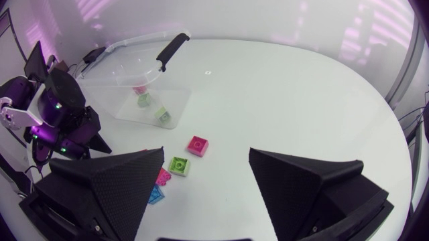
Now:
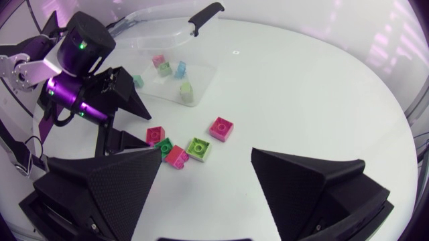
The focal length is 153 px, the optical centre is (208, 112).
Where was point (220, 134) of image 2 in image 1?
[197, 150]
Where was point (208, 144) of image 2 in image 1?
[186, 160]
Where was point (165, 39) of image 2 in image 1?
[138, 78]
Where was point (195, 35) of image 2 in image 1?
[163, 70]
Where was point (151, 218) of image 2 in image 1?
[147, 230]
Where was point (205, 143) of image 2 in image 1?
[184, 160]
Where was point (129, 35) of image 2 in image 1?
[110, 66]
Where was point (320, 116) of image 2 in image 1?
[291, 121]
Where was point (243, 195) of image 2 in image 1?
[223, 202]
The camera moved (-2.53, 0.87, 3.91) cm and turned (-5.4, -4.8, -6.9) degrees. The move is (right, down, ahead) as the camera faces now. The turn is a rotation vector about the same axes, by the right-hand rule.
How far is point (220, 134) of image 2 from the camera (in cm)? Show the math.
Match in image 1: (197, 150)
Lens distortion: small
Corrected for the turn = (197, 150) rotated by (5.4, 4.8, 6.9) degrees = (206, 134)
Parallax in x = 206 - 220 = -14 px
Pixels from centre = 206 - 208 = -2 px
Depth = (focal length × move right - pixels from centre × move ahead) / parallax = (153 × (-2.53) - (-2) × 3.91) / (-14) = (-387.09 - (-7.82)) / (-14) = -379.27 / (-14) = 27.1 cm
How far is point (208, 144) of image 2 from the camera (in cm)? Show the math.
Match in image 1: (186, 160)
Lens distortion: small
Corrected for the turn = (186, 160) rotated by (5.4, 4.8, 6.9) degrees = (195, 142)
Parallax in x = 195 - 208 = -13 px
Pixels from centre = 195 - 208 = -13 px
Depth = (focal length × move right - pixels from centre × move ahead) / parallax = (153 × (-2.53) - (-13) × 3.91) / (-13) = (-387.09 - (-50.83)) / (-13) = -336.26 / (-13) = 25.9 cm
